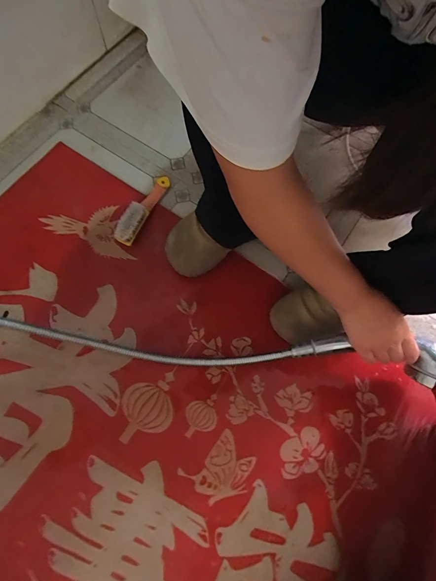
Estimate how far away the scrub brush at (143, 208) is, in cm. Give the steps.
Opposite edges: (162, 176), (118, 242)
True size across the view ~ 14.3 cm
Apparent size = sqrt((162 - 118)**2 + (242 - 176)**2) = 79 px
Focal length ~ 310 px
Depth = focal length * true size / apparent size = 310 * 14.3 / 79 = 56.1 cm
